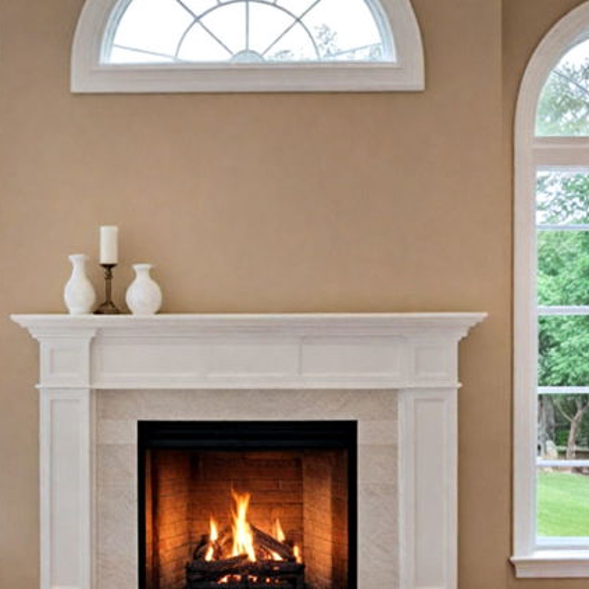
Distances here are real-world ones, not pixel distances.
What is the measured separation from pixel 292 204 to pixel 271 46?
0.78 metres

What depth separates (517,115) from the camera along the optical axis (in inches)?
182

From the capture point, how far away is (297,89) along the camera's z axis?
4.45m

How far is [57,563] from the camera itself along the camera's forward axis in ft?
13.5

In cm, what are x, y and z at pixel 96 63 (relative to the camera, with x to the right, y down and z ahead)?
(-92, -107, 444)

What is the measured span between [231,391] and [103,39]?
1742 mm

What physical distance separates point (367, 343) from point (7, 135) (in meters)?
1.92

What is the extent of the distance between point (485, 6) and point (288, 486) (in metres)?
2.39

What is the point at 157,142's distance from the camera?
174 inches

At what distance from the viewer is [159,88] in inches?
174

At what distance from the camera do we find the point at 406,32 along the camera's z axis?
4.48 m

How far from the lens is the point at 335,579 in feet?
14.1

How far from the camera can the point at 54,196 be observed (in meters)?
4.40

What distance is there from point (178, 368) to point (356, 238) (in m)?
1.02

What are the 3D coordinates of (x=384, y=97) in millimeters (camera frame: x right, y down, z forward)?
(409, -900, 4470)

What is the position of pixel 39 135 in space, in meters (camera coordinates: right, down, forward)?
(-1.18, -0.73, 4.40)

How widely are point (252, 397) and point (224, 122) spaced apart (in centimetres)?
128

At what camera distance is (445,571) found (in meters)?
4.17
